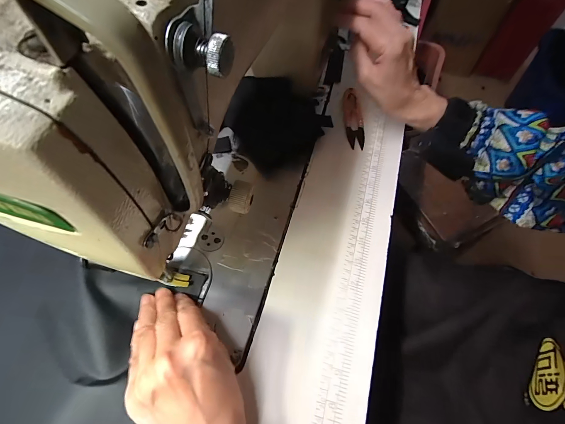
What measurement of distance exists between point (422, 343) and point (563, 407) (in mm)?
188

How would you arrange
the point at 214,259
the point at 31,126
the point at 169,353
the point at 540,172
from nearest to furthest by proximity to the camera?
the point at 31,126, the point at 169,353, the point at 214,259, the point at 540,172

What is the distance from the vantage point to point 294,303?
0.29m

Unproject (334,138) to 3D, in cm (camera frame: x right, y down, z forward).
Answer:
(6.6, -9.3, 38.6)

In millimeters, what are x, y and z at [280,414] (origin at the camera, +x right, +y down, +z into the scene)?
(-2, 165, 247)

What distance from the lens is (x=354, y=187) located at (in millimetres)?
361

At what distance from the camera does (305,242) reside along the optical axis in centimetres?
32.3

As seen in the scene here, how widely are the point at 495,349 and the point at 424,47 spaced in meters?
0.93

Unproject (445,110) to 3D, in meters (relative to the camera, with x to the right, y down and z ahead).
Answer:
(0.194, -0.120, 0.361)

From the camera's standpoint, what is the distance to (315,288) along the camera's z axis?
0.30m

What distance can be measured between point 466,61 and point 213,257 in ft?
5.68

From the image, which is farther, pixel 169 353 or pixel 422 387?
pixel 422 387

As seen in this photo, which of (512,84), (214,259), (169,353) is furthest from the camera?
(512,84)

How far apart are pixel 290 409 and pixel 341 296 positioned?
0.347 ft

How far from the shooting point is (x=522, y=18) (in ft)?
4.33

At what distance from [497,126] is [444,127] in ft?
0.18

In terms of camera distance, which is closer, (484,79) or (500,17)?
(500,17)

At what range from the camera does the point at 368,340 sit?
0.919 ft

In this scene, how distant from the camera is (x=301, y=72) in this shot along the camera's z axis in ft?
1.36

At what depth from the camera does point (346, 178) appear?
36.6cm

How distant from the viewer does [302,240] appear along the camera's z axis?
12.77 inches

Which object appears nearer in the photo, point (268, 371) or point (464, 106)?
point (268, 371)

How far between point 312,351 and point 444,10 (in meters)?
1.58
